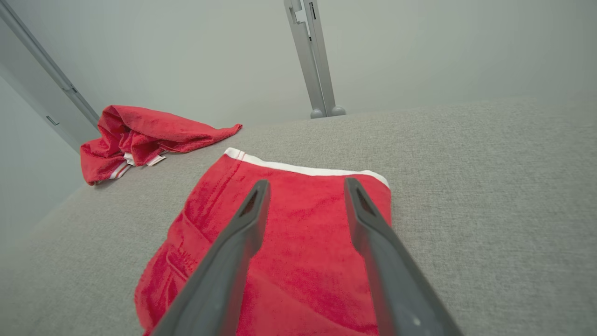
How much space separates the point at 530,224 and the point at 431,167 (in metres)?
0.08

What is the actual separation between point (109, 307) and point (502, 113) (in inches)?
18.05

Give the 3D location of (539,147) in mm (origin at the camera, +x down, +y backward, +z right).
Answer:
(-18, -204, 224)

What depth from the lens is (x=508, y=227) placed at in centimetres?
15.8

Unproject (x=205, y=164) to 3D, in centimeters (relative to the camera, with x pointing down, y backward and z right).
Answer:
(-0.4, -34.3, -13.8)

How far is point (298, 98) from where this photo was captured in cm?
68.3

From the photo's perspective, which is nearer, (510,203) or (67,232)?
(510,203)

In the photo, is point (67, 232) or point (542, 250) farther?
point (67, 232)

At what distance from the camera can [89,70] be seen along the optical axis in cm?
83.3

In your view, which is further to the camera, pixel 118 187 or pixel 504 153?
pixel 118 187

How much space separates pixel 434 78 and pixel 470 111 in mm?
319

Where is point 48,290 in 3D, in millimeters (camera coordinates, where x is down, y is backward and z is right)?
(140, -242, -282)

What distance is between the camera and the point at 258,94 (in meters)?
0.71

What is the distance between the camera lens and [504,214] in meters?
0.17

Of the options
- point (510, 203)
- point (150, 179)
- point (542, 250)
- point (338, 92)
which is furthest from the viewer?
point (338, 92)

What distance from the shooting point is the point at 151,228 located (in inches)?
10.37

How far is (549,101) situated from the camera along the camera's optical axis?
0.26 meters

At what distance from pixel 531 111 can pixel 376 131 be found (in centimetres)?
17.1

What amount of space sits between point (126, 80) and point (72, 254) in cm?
76.7

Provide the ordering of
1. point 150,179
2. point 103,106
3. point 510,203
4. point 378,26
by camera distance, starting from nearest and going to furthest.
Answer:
point 510,203
point 150,179
point 378,26
point 103,106

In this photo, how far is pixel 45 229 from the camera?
35.4 centimetres

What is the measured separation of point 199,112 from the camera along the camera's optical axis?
822 mm

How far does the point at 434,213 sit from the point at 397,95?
495 mm
